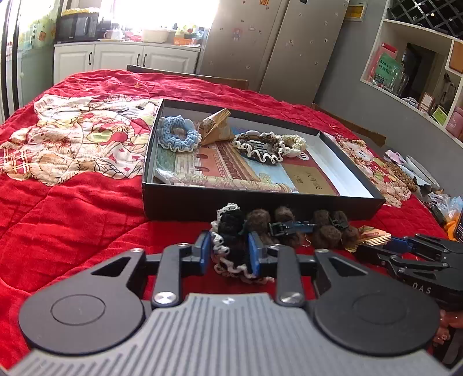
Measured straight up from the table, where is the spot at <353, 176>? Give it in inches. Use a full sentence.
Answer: Measured up from the table, the spot at <353, 176> is at 0.8 inches.
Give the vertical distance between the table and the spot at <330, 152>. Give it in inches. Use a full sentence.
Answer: Relative to the table, the height of the spot at <330, 152> is 0.6 inches.
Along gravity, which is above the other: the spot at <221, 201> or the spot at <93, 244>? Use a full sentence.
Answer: The one that's higher is the spot at <221, 201>.
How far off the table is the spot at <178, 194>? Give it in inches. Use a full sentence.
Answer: Measured up from the table, the spot at <178, 194> is at 1.2 inches.
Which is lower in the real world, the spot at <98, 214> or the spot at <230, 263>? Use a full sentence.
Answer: Of the spot at <98, 214> and the spot at <230, 263>, the spot at <98, 214> is lower.
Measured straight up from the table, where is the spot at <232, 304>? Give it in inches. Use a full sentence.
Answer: The spot at <232, 304> is 3.6 inches above the table.
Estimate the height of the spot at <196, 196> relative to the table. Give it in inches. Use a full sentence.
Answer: Relative to the table, the height of the spot at <196, 196> is 1.2 inches.
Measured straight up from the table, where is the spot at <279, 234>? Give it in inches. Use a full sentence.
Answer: Measured up from the table, the spot at <279, 234> is at 0.9 inches.
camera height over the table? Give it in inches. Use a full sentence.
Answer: The lens's height over the table is 6.0 inches.
